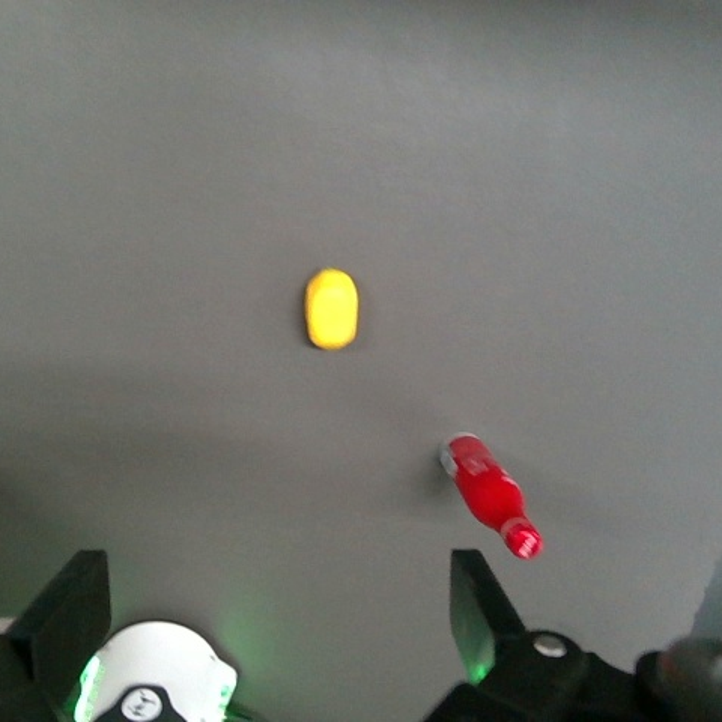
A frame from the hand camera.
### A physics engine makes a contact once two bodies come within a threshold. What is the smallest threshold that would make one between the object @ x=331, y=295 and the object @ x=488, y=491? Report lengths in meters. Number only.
0.16

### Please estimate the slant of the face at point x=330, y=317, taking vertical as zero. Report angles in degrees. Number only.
85

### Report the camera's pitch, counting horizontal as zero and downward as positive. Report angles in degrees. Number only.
72

